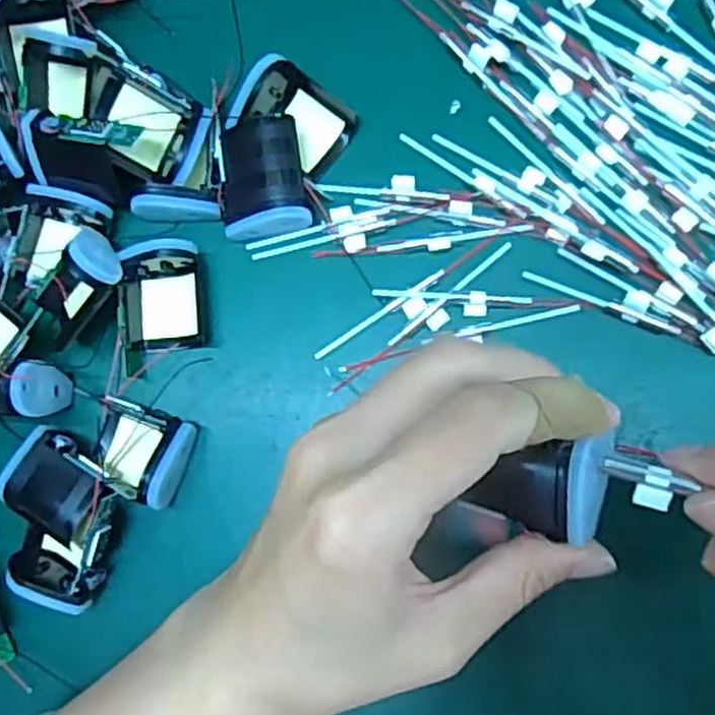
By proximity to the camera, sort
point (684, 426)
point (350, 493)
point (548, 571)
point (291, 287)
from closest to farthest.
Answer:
point (350, 493), point (548, 571), point (684, 426), point (291, 287)

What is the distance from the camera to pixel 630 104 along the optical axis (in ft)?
0.954

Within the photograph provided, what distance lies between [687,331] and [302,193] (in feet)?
0.502

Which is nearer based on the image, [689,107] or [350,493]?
[350,493]

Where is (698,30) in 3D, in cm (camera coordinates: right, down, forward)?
(12.7, -12.2, 29.4)

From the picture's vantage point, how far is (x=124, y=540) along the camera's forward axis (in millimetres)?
298

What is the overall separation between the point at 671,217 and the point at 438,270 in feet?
0.285

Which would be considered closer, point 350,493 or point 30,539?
point 350,493

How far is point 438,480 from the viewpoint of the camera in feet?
0.546

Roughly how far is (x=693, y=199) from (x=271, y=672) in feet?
0.724

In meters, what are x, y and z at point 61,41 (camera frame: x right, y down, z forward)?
(-0.116, -0.123, 0.294)

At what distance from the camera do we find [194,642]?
0.210 metres

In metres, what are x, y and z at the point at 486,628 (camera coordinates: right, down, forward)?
(0.034, 0.071, 0.194)

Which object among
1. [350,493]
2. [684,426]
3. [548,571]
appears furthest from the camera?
[684,426]

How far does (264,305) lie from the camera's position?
30.7cm

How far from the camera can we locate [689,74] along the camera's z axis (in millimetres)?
292

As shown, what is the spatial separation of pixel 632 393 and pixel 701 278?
1.89 inches

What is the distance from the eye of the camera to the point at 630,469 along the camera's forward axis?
191 mm

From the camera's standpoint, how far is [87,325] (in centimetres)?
31.6

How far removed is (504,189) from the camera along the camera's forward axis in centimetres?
29.2

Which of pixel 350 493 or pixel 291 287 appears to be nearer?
pixel 350 493

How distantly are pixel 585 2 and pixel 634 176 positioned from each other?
0.235ft

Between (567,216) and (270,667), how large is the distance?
0.642 feet
